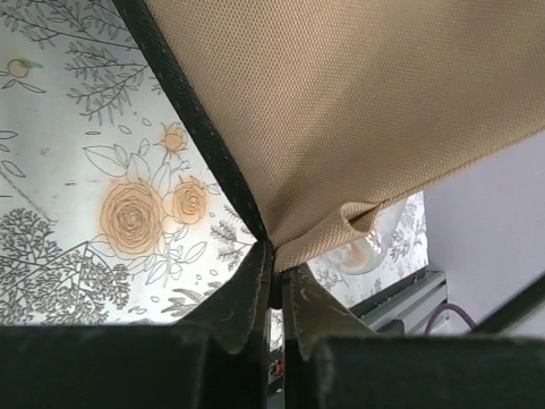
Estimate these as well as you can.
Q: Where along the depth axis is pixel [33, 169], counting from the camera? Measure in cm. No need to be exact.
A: 20 centimeters
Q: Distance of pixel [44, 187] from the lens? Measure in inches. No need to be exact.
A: 8 inches
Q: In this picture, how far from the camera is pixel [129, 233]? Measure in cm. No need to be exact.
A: 23 centimeters
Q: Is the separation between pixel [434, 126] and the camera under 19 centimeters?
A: Yes
